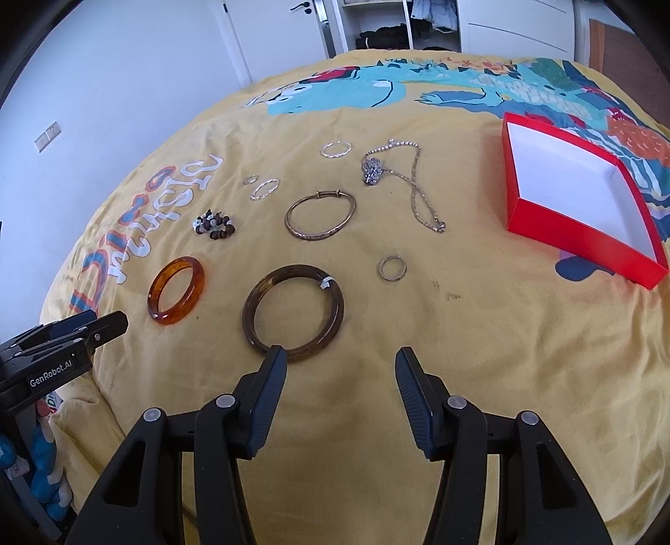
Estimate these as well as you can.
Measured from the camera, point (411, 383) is 9.0 cm away.
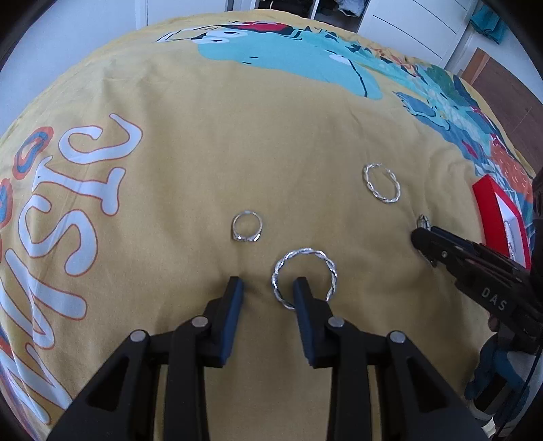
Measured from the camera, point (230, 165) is 13.6 cm away.
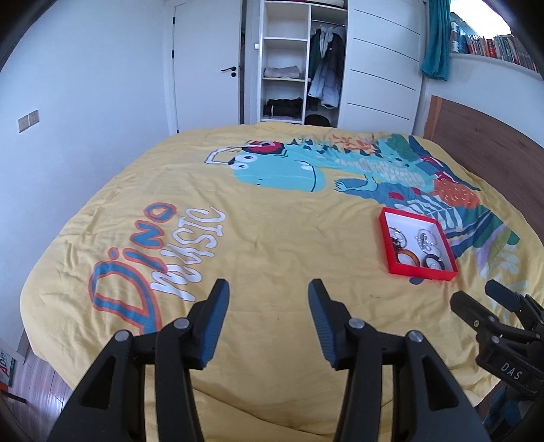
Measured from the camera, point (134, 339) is 6.7 cm away.
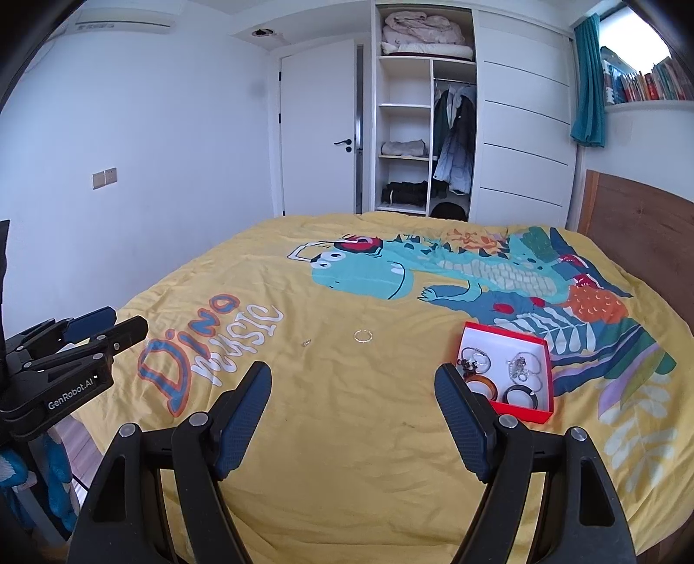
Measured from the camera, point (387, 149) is 167.3 cm away.
